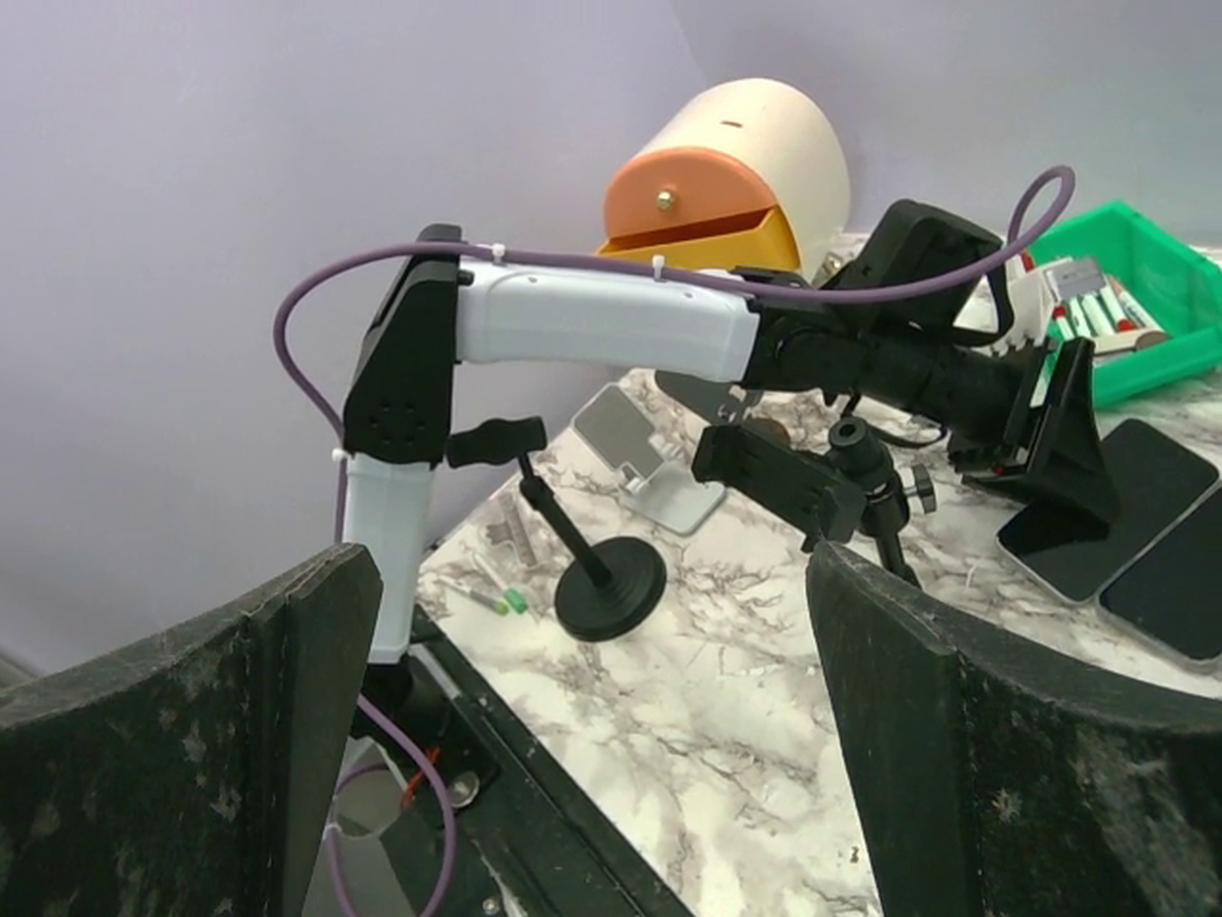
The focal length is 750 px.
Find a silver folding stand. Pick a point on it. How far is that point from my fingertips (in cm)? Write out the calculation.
Where the fingertips would meet: at (587, 562), depth ≈ 14.9 cm
Silver folding stand: at (659, 486), depth ≈ 77.3 cm
Forward = object depth − fingertip depth = 77.3 − 14.9 = 62.4 cm
Right of the fingertips ≈ 5.0 cm
Down from the fingertips ≈ 0.3 cm
Straight-line distance = √(forward² + right² + down²) = √(62.4² + 5.0² + 0.3²) = 62.6 cm
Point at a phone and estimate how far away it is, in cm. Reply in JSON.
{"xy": [1075, 554], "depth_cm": 51.1}
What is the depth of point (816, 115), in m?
0.80
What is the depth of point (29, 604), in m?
0.72
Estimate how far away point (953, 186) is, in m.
0.83
